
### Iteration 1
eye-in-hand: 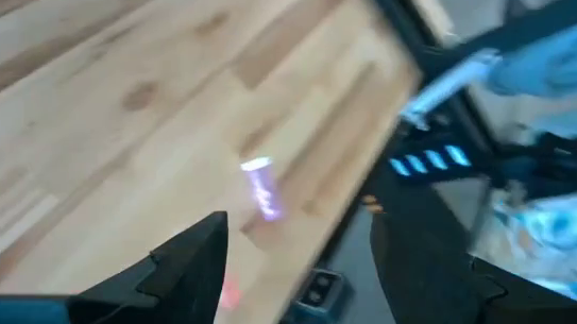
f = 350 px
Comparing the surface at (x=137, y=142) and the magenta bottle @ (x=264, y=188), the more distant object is the magenta bottle @ (x=264, y=188).
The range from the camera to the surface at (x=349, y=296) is 0.36 m.
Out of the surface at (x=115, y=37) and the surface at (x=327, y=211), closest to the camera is the surface at (x=115, y=37).
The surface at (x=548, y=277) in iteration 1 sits 2.19 m from the camera.

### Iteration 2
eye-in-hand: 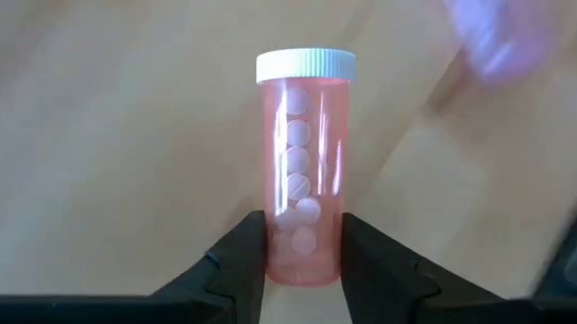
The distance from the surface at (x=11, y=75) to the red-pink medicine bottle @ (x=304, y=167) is 0.10 m.
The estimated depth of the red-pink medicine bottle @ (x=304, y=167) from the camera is 0.09 m.

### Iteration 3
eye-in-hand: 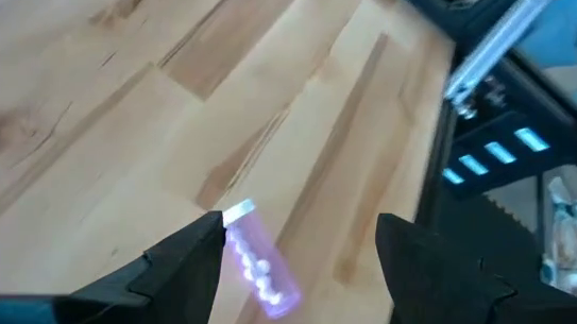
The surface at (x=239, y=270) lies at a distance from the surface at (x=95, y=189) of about 0.09 m.
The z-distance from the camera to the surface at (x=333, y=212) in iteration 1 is 0.43 m.
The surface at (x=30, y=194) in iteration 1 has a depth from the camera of 0.25 m.

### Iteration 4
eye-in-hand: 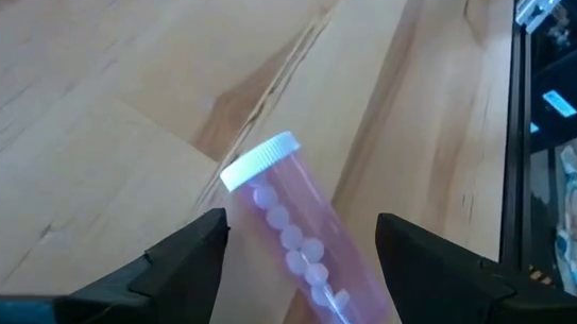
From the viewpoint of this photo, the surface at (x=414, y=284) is 0.08 m away.
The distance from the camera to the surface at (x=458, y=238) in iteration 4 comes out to 0.16 m.

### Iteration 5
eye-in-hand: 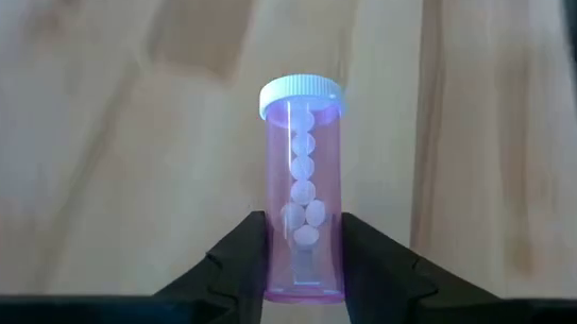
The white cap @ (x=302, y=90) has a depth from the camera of 0.10 m.
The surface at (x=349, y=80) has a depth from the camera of 0.16 m.
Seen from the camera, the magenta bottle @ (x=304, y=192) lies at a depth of 0.10 m.
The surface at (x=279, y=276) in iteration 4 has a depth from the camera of 0.11 m.
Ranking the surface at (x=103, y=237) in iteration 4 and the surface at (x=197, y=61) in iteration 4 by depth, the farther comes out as the surface at (x=197, y=61) in iteration 4.
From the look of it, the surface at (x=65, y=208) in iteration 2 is 0.11 m from the camera.
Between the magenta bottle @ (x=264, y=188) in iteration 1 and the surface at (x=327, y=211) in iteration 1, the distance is 0.10 m.
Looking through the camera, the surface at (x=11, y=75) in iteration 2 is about 0.10 m away.
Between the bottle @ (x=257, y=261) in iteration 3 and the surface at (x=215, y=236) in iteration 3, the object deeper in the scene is the bottle @ (x=257, y=261) in iteration 3.
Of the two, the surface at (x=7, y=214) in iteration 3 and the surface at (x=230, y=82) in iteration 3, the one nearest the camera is the surface at (x=7, y=214) in iteration 3.
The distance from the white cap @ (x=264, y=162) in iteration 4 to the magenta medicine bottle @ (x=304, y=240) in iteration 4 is 0.03 m.
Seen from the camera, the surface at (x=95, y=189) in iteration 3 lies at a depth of 0.17 m.
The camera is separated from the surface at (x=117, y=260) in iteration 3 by 0.16 m.
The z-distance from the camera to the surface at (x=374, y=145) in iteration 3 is 0.29 m.
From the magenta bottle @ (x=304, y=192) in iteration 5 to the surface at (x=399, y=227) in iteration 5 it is 0.06 m.
